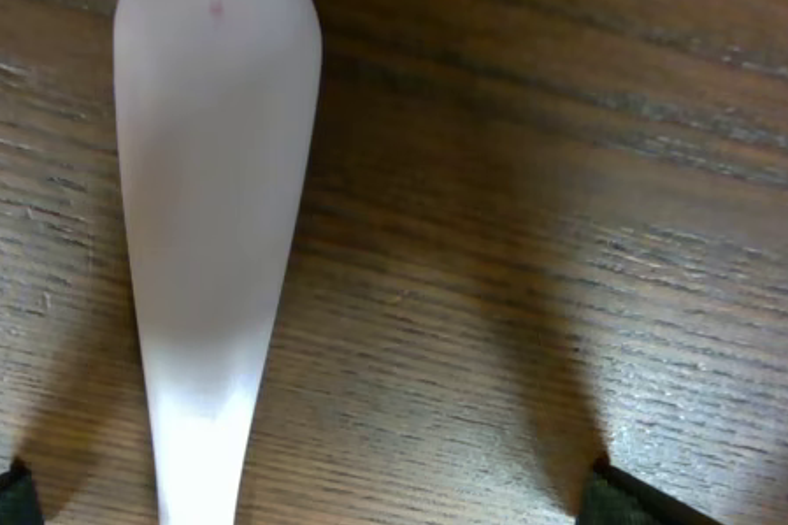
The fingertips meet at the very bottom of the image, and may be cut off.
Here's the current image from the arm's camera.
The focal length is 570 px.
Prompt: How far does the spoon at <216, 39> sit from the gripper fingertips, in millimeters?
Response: Roughly 71mm.

